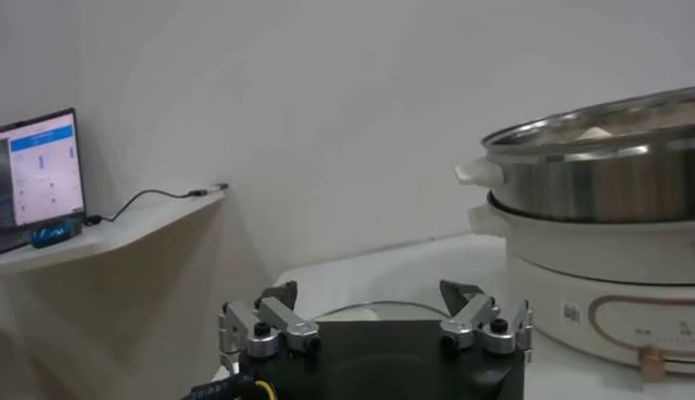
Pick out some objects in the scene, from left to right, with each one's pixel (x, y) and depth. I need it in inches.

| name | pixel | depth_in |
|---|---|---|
| black cable | [91, 220] | 27.5 |
| white electric cooker | [593, 208] | 11.6 |
| stainless steel steamer pot | [627, 160] | 10.5 |

